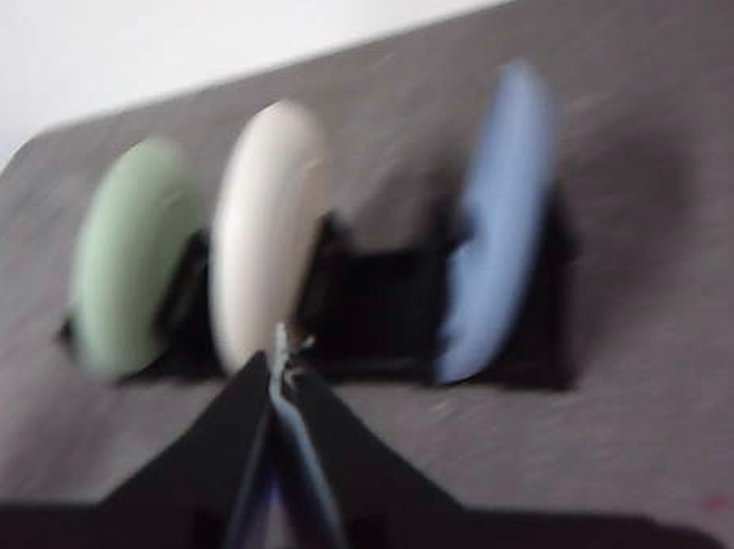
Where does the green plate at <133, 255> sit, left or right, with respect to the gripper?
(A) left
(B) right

A

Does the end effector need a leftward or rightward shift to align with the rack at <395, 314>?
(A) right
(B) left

A

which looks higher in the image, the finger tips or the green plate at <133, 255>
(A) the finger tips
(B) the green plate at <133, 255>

B

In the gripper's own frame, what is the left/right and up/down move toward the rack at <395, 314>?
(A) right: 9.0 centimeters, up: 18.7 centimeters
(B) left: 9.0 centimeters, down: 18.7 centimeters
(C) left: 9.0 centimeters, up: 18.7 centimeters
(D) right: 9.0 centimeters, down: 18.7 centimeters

D

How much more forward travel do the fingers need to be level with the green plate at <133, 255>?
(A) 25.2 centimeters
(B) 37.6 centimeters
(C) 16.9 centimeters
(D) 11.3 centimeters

B

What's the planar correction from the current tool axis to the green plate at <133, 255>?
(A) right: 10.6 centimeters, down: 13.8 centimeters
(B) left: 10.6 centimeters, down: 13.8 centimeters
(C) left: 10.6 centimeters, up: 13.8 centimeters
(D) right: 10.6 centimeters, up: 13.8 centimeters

B

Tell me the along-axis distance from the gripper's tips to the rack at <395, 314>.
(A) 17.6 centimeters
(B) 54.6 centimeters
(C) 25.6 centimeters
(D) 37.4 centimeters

D

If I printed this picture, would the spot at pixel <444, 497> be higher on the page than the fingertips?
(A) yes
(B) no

B

